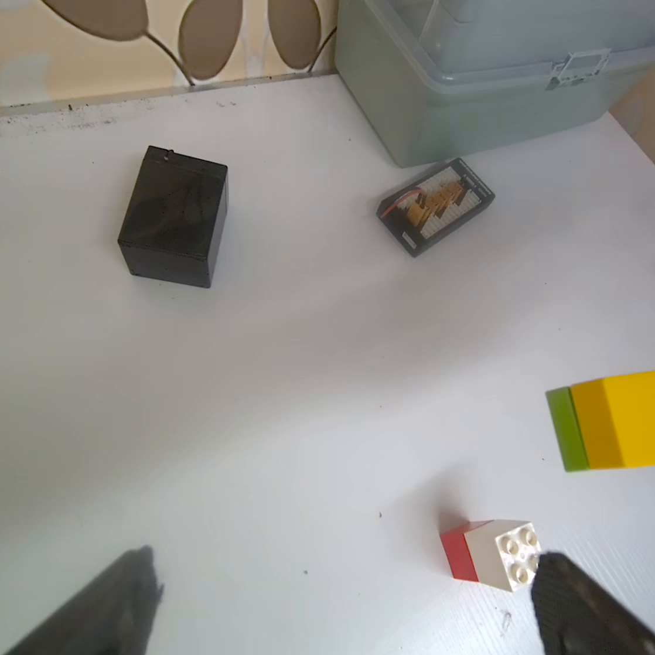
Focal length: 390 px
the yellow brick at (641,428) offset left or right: 11 cm to the right
